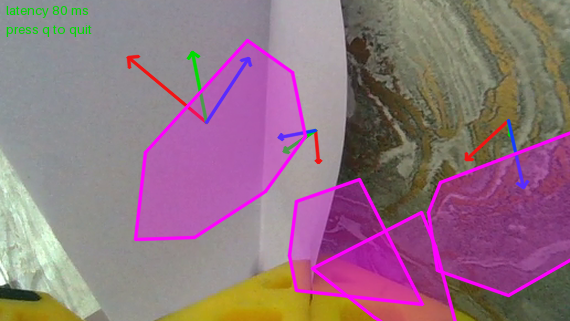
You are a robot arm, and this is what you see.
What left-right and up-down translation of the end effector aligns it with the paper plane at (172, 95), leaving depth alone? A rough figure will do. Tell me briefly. It needs 33 mm left and 32 mm up.
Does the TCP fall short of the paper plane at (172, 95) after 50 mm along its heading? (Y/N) N
